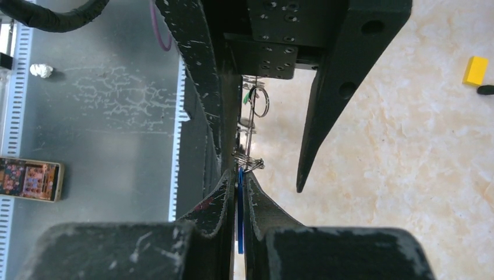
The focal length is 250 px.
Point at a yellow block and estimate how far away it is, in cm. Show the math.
Position in the image: (477, 62)
Edges: (471, 85), (480, 56)
Size in pixels = √((480 - 471)² + (85 - 56)²) = 30 px
Real size ≈ 5.4 cm
Distance = focal length × real size / size in pixels = 250 × 5.4 / 30 = 45.0 cm
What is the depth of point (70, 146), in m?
0.524
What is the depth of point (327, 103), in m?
0.123
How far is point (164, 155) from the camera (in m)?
0.504
